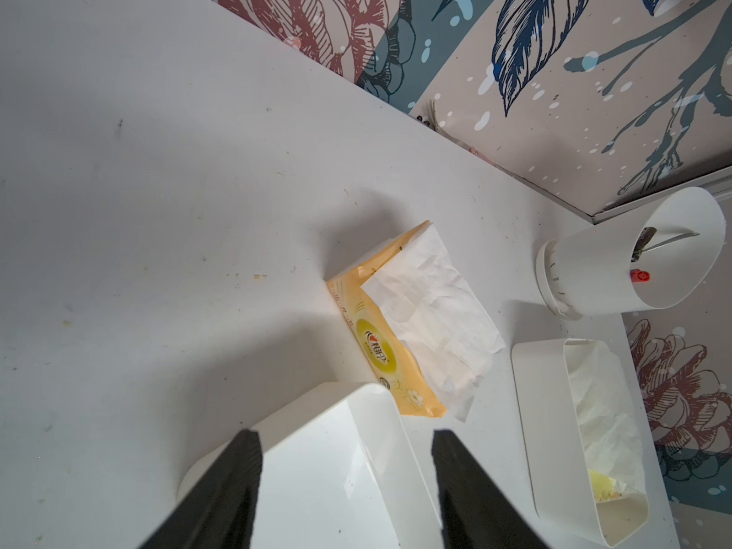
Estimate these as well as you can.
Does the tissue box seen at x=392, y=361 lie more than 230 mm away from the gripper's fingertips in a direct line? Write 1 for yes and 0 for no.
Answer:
0
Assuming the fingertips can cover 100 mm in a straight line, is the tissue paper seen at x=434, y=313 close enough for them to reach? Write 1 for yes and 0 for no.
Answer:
0
